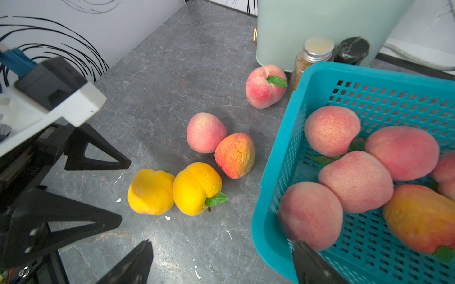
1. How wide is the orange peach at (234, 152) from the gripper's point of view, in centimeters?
Somewhere near 6.5 cm.
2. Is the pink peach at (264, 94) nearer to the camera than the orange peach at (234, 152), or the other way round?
The orange peach sits closer.
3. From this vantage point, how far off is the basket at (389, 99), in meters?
Looks like 0.220 m.
